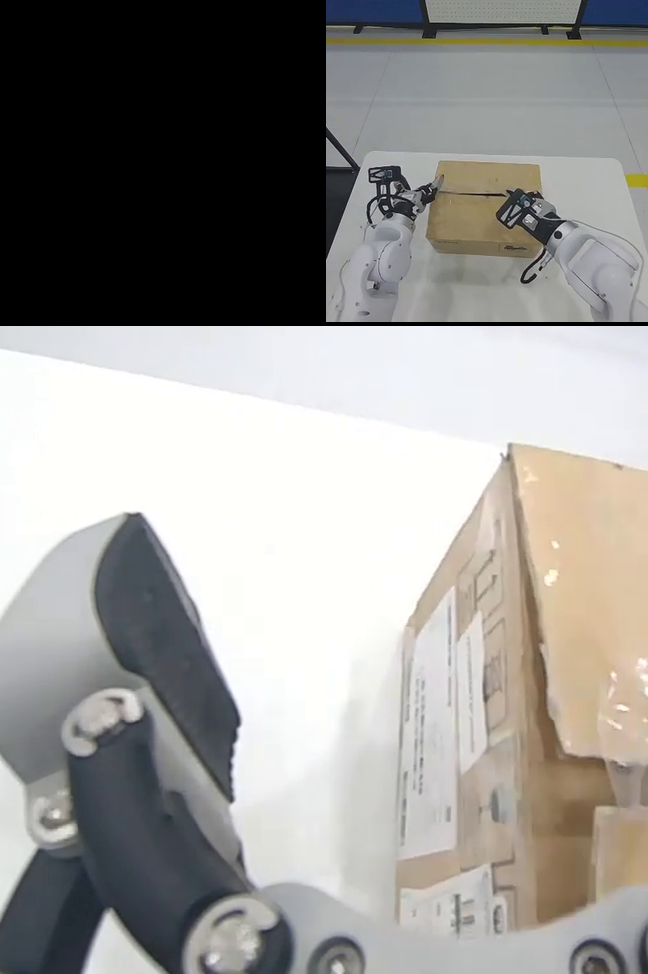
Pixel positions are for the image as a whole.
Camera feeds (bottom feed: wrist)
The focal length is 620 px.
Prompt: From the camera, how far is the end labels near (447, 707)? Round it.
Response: 24 cm

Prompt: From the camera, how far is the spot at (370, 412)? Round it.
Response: 119 cm

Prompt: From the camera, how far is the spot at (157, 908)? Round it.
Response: 7 cm

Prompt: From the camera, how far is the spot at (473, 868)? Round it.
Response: 20 cm

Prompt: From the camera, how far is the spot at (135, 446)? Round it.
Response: 37 cm

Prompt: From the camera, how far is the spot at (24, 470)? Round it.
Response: 36 cm

